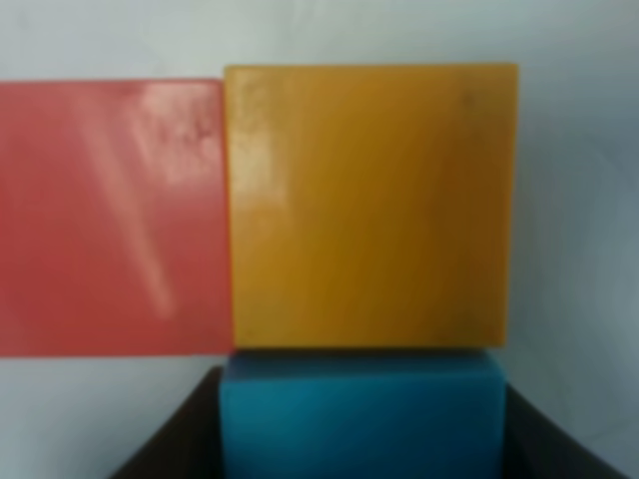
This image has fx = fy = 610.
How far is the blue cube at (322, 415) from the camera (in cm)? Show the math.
Real size ~ 4.4 cm
Endpoints: (220, 415), (503, 415)
Size in pixels = 503 - 220 = 283 px
Depth = focal length * real size / size in pixels = 610 * 4.4 / 283 = 9.5 cm
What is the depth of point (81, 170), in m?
0.092
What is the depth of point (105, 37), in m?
0.120
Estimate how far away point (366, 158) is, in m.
0.089
